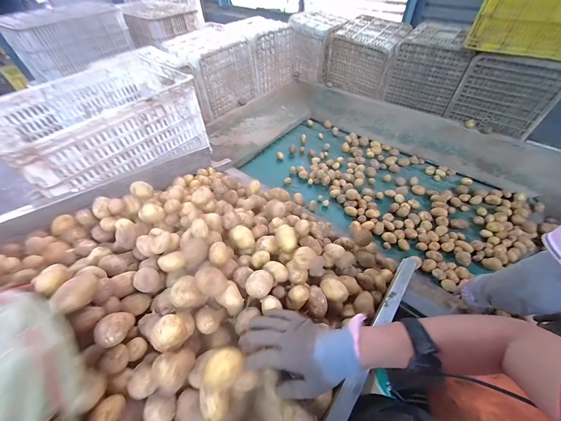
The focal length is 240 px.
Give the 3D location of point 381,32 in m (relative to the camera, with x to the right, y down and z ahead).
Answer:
(0.505, -0.890, 1.185)

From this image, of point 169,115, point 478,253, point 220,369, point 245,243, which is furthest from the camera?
point 478,253

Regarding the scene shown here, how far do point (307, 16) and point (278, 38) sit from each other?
0.829 ft

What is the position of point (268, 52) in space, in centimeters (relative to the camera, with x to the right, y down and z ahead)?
(-6.8, -89.6, 134.2)

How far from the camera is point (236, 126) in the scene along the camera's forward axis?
130.2 cm

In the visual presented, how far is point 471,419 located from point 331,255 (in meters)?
0.411

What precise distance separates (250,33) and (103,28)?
0.759 m

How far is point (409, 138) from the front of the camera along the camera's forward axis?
1.317 m

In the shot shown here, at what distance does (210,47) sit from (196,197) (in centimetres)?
92.4

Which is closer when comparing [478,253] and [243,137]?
[478,253]

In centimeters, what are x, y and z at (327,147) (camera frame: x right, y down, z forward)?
(25.2, -34.2, 127.9)

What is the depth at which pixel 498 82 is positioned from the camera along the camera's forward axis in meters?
1.043

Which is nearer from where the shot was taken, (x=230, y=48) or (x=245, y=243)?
(x=245, y=243)

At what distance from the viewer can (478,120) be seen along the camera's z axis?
3.747ft

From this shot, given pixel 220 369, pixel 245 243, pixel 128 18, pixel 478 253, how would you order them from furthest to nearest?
pixel 128 18, pixel 478 253, pixel 245 243, pixel 220 369

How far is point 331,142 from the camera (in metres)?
1.298

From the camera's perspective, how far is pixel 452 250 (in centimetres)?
88.0

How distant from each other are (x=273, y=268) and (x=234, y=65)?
1167mm

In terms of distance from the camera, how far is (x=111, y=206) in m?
0.555

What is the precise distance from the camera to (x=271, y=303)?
1.326 ft

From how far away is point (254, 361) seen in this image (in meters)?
0.326

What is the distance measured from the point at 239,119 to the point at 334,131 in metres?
0.539

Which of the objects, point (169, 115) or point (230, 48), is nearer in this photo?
point (169, 115)
